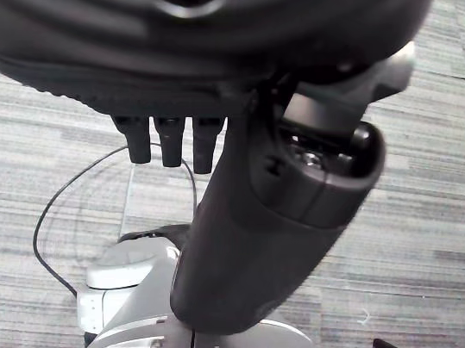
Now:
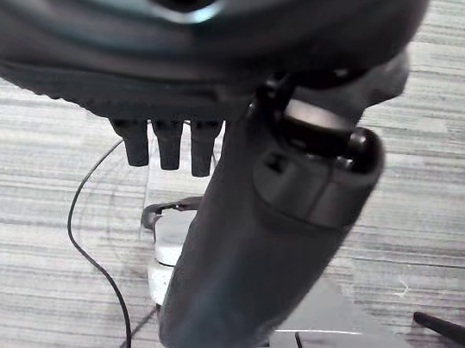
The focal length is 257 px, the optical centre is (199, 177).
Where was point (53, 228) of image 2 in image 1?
on the gripper
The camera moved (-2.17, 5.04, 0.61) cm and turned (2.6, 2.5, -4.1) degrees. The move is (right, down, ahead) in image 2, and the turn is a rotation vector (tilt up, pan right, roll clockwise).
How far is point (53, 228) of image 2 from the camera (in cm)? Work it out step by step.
In image 1: it moves with the camera, so can't triangulate
Depth ≈ 7.5 cm
